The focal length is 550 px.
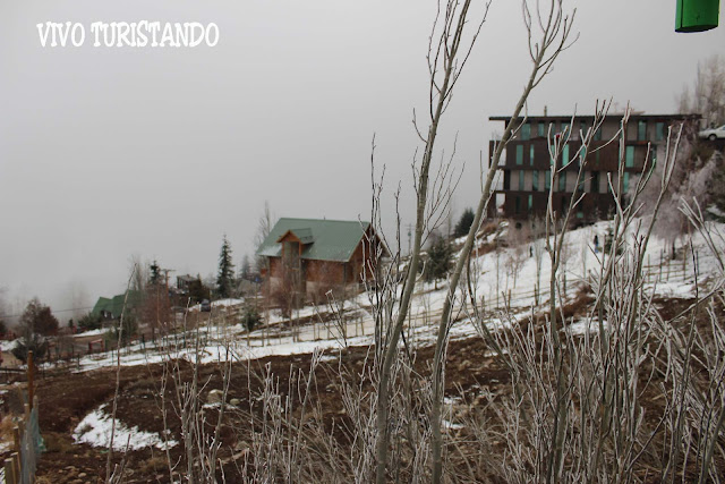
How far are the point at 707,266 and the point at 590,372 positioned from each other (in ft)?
62.5

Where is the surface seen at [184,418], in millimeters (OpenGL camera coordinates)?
(-688, -681, -2119)

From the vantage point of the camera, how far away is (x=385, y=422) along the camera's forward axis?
182 centimetres

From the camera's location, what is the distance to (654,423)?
7.29 meters

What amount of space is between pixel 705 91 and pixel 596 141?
15.6 metres

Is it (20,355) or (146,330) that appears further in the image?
(146,330)

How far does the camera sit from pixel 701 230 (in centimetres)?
215

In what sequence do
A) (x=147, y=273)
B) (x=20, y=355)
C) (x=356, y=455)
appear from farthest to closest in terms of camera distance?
(x=147, y=273) → (x=20, y=355) → (x=356, y=455)

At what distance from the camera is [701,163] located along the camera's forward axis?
25.0 metres

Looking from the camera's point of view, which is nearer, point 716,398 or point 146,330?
point 716,398

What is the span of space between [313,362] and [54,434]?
9.14m

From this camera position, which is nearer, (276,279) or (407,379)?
(407,379)

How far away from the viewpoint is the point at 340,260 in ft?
94.3

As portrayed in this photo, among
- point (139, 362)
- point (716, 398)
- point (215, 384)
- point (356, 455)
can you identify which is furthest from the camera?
point (139, 362)

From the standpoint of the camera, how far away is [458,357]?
12.3 m

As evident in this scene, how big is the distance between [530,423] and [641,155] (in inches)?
1359

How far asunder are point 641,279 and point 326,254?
28.4 m

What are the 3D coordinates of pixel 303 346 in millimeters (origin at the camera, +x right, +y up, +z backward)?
(-1882, -3298, -17391)

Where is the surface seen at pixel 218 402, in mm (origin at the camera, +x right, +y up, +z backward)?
(-2519, -2806, -9586)

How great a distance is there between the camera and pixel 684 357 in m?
2.05

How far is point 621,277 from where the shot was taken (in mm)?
1903

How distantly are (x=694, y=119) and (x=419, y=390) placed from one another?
31.3 meters

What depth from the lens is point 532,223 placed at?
31.3 metres
